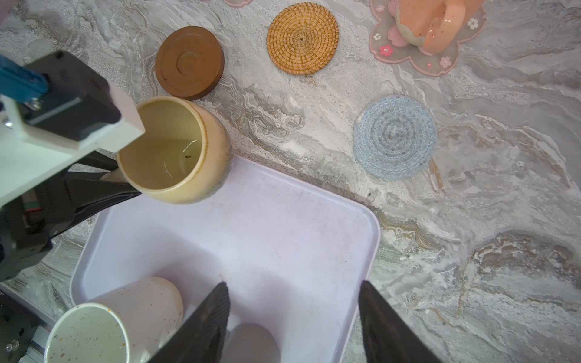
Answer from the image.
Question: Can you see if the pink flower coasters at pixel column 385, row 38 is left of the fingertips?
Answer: No.

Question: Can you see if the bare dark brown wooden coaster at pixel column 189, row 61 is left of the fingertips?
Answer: Yes.

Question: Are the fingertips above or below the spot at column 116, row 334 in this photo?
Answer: Above.

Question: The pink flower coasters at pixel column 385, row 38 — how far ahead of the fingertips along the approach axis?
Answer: Approximately 28.6 cm.

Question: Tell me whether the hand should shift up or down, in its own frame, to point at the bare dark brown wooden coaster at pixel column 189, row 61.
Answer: Up.

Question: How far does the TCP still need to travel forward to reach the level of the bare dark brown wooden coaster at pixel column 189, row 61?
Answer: Approximately 29.8 cm.

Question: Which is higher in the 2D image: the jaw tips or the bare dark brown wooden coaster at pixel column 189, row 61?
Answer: The bare dark brown wooden coaster at pixel column 189, row 61.

